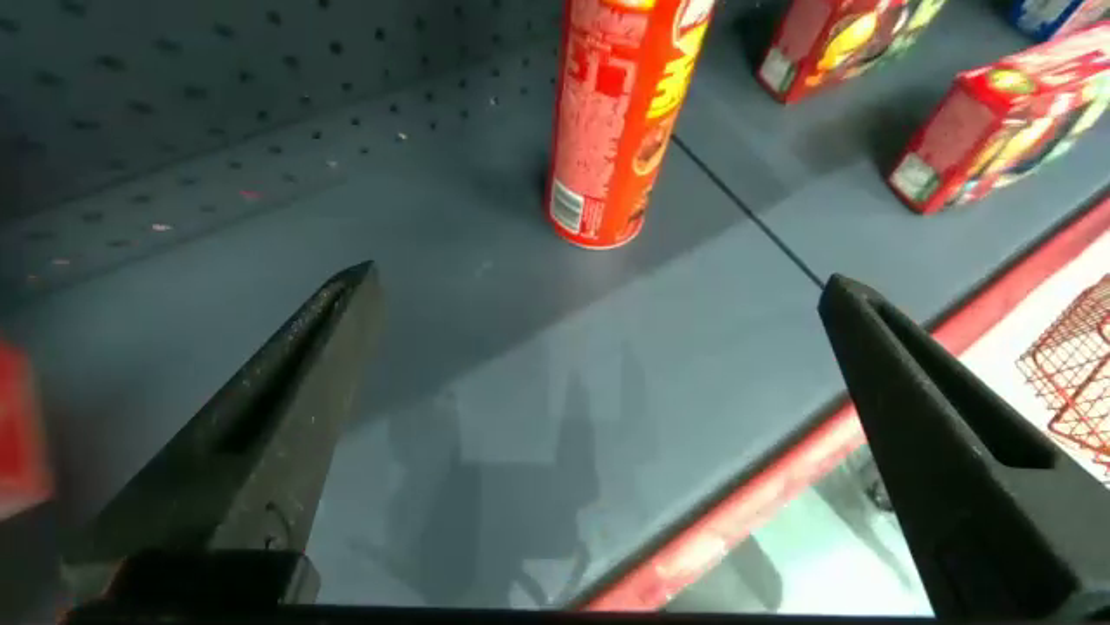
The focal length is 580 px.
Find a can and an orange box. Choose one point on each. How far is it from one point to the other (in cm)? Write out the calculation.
Can: at (630, 49), depth ~ 25.1 cm
Orange box: at (1024, 105), depth ~ 34.2 cm
Offset across the image ~ 24.9 cm
Depth offset = 34.2 - 25.1 = 9.1 cm
Total distance = sqrt(offset across the image**2 + depth offset**2) = sqrt(24.9**2 + 9.1**2) = 26.5 cm
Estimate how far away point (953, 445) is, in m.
0.082
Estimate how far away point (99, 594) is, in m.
0.063
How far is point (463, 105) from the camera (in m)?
0.385
